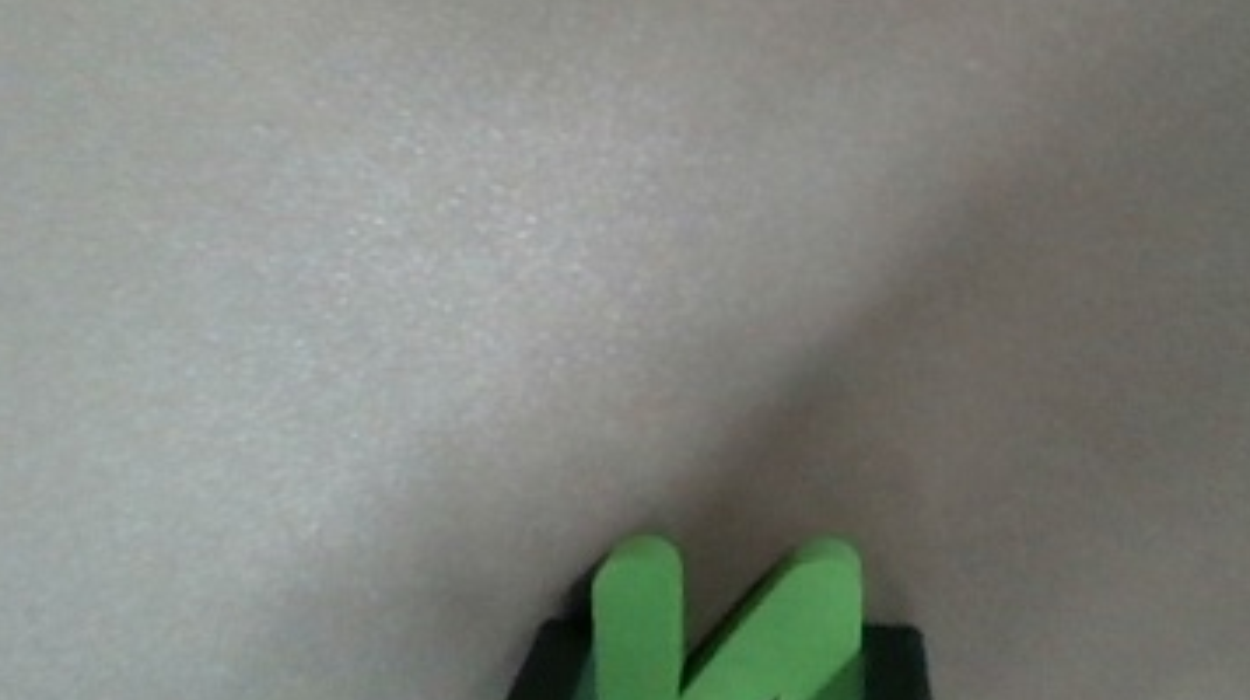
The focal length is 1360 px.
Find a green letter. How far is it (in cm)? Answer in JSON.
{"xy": [789, 649], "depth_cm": 15.1}
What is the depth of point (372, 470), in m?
0.154
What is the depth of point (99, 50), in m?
0.148
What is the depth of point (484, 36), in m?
0.148
